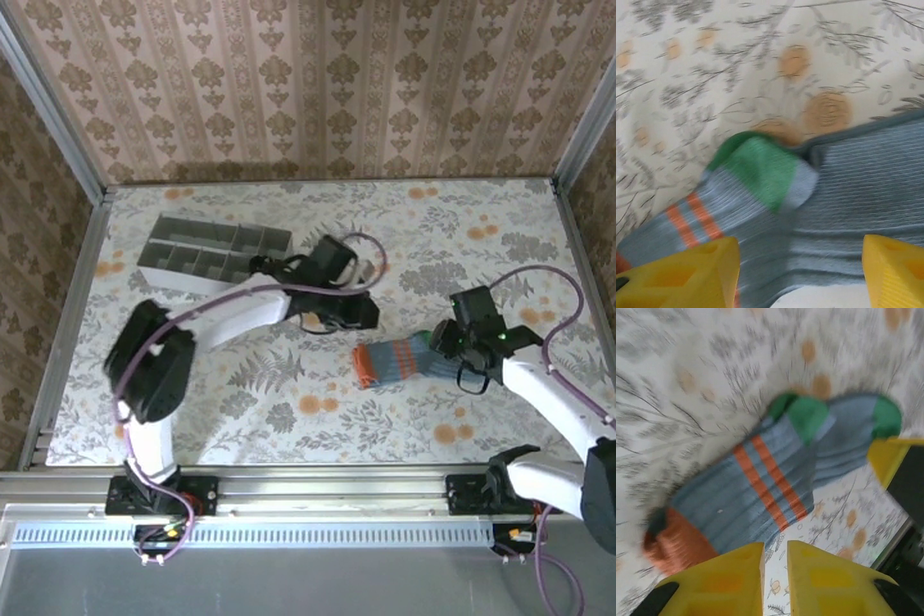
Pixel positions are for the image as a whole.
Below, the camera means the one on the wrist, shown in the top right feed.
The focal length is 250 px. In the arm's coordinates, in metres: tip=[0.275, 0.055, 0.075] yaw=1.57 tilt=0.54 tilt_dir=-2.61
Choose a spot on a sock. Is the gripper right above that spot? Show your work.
Sock: pixel (880, 192)
Where the gripper would land: (826, 217)
Error right in the picture ≈ 0.029 m
Error up in the picture ≈ 0.015 m
Picture right, in the arm's axes = (cos(yaw), sin(yaw)) = (cos(1.57), sin(1.57)) = (0.001, 1.000)
Picture up, in the arm's axes = (-sin(yaw), cos(yaw)) = (-1.000, 0.001)
Move = error right · picture right + error up · picture up = 0.029 · (0.001, 1.000) + 0.015 · (-1.000, 0.001) = (-0.015, 0.029) m
Goal = tip + move = (0.275, 0.055) + (-0.015, 0.029) = (0.260, 0.084) m
Distance to move = √((-0.015)² + 0.029²) = 0.033 m
Lined up (within 0.02 m)? 0.033 ≥ 0.02, so no
